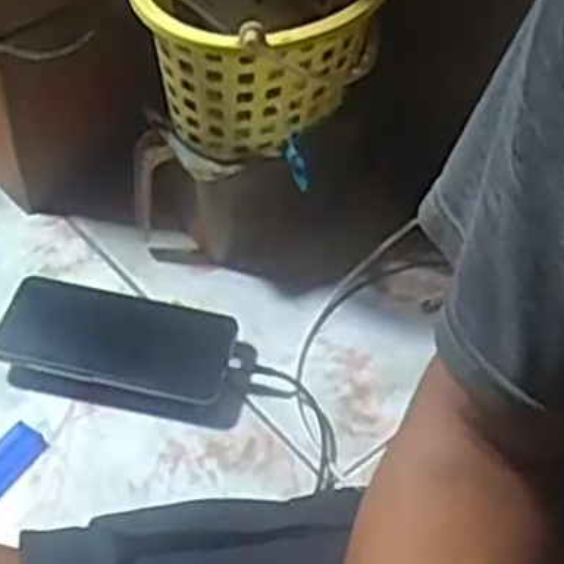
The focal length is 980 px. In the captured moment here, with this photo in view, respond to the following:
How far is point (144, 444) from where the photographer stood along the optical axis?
0.633 m

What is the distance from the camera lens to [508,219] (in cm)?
31.9

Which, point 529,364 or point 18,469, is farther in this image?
point 18,469

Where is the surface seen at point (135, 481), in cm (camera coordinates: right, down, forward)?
(-9.3, 12.7, 62.1)

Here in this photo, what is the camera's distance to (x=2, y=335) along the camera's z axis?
0.650m

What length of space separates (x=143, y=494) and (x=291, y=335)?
15.4cm

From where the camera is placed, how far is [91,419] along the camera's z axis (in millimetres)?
645

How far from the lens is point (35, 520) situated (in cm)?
60.2

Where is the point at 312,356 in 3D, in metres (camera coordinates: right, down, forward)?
(0.021, 0.052, 0.684)

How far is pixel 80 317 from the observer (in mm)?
662

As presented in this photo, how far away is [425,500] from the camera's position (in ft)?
1.271

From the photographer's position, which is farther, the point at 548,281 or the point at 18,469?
the point at 18,469

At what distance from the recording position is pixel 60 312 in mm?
665

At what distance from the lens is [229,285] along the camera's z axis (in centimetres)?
72.7

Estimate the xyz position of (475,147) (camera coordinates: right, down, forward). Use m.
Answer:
(0.073, -0.050, 0.371)

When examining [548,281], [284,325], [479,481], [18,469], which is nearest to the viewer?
[548,281]

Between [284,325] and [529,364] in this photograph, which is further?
[284,325]

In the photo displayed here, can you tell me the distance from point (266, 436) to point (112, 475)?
0.102m

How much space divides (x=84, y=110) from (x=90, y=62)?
0.135 ft

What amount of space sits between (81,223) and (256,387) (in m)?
0.206

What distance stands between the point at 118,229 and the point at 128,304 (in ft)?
0.382

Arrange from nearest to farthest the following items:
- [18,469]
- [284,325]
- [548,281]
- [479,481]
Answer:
[548,281] < [479,481] < [18,469] < [284,325]

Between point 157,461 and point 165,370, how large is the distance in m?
0.062
